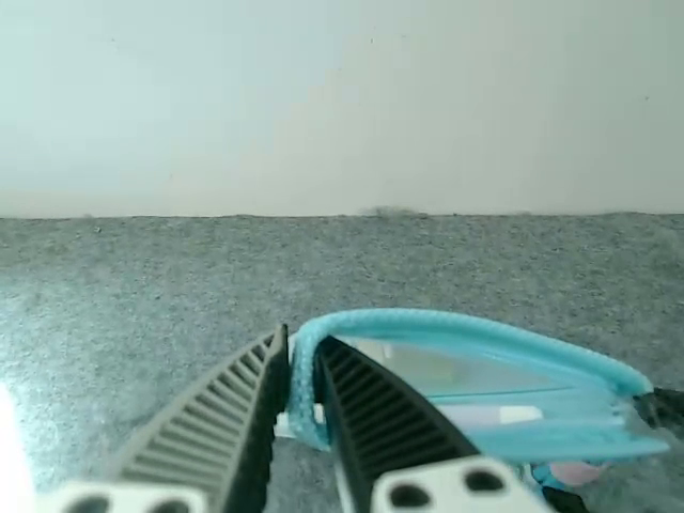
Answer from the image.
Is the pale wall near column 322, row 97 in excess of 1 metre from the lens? no
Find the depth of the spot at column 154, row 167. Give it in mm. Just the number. 546
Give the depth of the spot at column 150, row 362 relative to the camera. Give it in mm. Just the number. 397
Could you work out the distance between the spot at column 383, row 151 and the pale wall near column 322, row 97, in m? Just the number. 0.085
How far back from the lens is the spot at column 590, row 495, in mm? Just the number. 302
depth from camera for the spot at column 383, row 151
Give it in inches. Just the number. 20.4
